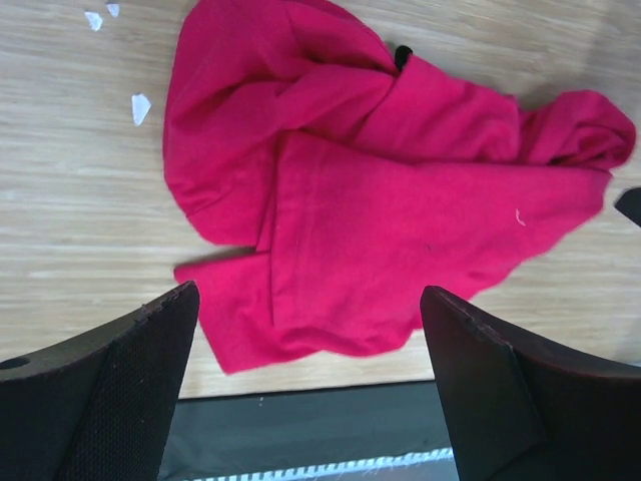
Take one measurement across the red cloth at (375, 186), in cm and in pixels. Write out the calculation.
Real span: about 26.6 cm
Edge pixels: (169, 186), (605, 186)
Span in the image = 605 - 169 = 436 px
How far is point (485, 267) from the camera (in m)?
0.250
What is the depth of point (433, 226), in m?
0.222
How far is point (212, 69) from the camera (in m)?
0.177
